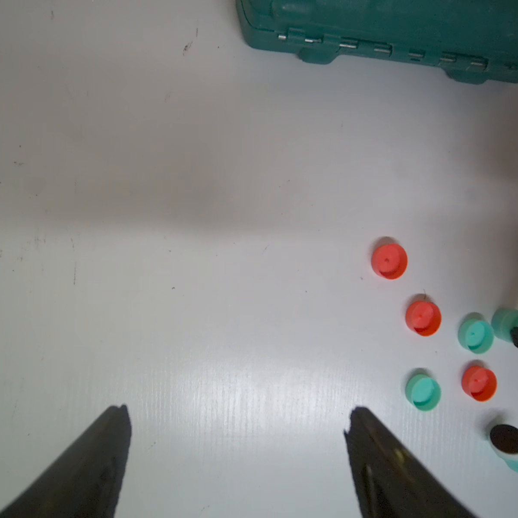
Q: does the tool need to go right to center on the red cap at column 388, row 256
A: yes
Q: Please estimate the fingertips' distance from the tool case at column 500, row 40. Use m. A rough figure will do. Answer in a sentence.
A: The straight-line distance between the gripper tips and the tool case is 0.27 m.
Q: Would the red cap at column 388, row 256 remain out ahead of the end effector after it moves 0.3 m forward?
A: no
